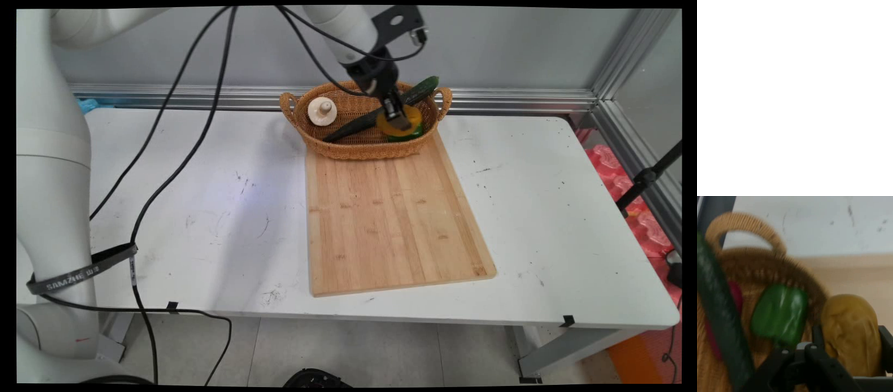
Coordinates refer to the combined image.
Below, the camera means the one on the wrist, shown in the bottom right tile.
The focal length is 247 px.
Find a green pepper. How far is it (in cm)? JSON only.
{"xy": [780, 314], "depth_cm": 30.5}
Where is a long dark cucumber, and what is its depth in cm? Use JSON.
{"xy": [715, 305], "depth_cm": 29.3}
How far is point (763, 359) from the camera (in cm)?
35.7
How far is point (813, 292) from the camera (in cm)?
32.1
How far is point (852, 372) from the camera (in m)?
0.150
